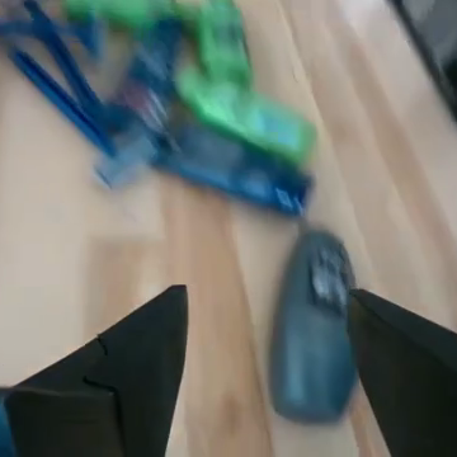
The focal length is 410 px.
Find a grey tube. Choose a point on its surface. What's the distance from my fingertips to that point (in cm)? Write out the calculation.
Where the fingertips would meet: at (269, 304), depth ≈ 11.0 cm
Grey tube: at (315, 323), depth ≈ 20.5 cm
Forward = object depth − fingertip depth = 20.5 − 11.0 = 9.5 cm
Right of the fingertips ≈ 3.2 cm
Down from the fingertips ≈ 2.6 cm
Total distance = √(forward² + right² + down²) = √(9.5² + 3.2² + 2.6²) = 10.4 cm
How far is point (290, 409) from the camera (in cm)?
18.8
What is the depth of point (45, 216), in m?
0.198
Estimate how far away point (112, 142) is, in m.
0.222
